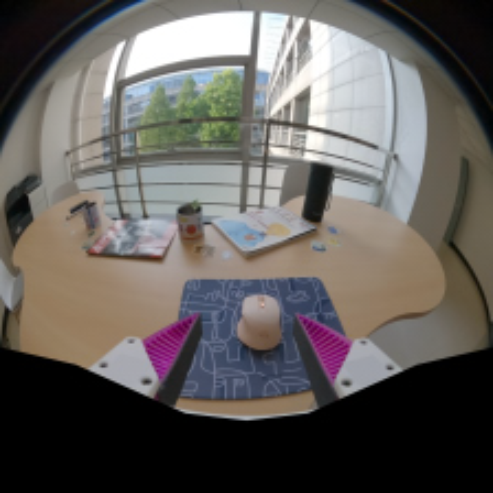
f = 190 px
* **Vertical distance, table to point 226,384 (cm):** 0.0
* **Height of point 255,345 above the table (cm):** 2.3
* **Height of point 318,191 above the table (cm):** 11.3
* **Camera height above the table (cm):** 29.9
